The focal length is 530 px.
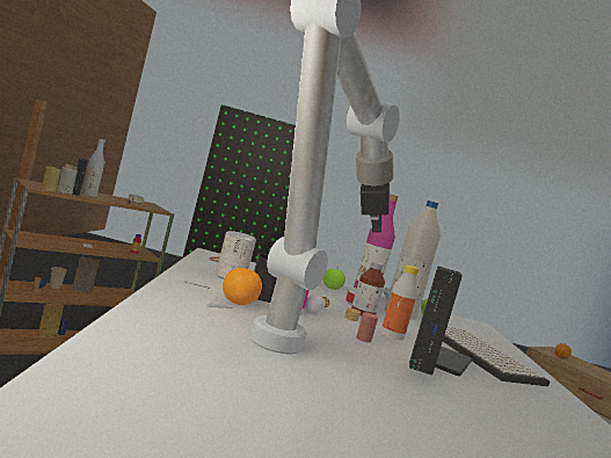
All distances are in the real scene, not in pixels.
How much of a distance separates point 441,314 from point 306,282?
0.889 feet

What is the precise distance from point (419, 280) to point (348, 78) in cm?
66.2

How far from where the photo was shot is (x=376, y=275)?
127.9cm

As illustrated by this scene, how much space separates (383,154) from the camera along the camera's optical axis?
3.378 feet

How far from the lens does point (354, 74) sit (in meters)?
0.863

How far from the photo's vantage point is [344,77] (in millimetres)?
869

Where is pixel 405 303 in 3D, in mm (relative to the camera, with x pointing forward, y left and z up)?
(1146, -215, -160)

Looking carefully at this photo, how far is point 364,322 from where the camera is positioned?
1074mm

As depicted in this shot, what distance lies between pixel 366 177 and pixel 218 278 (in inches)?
17.92

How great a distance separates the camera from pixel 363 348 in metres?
1.030

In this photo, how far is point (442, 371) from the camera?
3.329 ft

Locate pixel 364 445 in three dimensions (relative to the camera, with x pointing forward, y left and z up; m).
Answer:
(0.644, -0.072, -0.262)

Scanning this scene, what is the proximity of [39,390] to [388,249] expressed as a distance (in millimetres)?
1053

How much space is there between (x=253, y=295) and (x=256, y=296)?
0.013m

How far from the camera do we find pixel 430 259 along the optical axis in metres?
1.368

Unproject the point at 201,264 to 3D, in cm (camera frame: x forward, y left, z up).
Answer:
(137.2, 26.5, -9.1)

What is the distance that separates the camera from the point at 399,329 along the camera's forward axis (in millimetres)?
1153

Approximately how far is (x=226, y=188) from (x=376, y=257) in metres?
1.459
